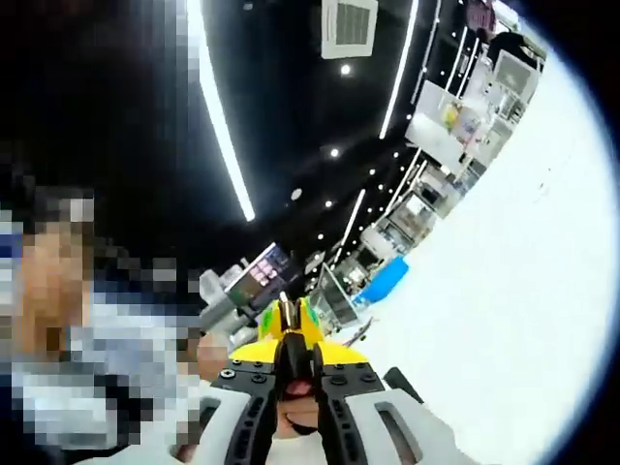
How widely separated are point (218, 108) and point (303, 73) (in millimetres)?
1373

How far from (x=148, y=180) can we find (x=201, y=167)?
27.36 inches

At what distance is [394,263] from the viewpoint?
0.908m

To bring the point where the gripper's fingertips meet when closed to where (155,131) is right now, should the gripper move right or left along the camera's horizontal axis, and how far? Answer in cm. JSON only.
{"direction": "left", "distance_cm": 153.8}

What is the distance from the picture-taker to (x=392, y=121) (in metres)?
3.897

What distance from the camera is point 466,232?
441mm

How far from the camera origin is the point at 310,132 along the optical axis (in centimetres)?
292.1

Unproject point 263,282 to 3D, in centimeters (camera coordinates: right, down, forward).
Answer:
(-34.9, 34.3, 175.8)

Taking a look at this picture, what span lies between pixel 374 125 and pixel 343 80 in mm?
1550

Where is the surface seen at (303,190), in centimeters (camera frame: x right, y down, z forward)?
(2.0, -103.9, 390.6)

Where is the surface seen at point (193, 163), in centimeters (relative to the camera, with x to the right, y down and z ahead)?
(-132.3, -97.2, 208.5)

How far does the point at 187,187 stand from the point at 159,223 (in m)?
0.663

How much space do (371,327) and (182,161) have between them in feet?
8.110

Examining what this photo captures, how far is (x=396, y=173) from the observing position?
16.978 feet

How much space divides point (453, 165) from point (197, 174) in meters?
5.338

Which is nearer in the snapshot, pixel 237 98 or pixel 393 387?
pixel 393 387

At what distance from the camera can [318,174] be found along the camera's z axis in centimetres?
382.1

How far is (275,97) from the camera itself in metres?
2.100

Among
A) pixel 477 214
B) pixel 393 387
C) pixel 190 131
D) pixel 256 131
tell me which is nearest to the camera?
pixel 393 387

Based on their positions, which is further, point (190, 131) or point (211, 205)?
point (211, 205)

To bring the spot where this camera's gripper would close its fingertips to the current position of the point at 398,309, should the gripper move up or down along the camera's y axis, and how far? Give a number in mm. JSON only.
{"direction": "down", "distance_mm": 135}

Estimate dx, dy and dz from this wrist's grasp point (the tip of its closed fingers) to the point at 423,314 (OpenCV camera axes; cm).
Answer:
(22.1, 8.1, 19.8)

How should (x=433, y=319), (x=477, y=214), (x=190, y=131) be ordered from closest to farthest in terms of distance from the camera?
(x=433, y=319) < (x=477, y=214) < (x=190, y=131)

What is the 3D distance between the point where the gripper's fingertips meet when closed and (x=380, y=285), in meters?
0.861

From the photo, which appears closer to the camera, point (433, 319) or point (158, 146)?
point (433, 319)

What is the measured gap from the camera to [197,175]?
2.253 metres

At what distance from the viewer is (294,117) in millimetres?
2536
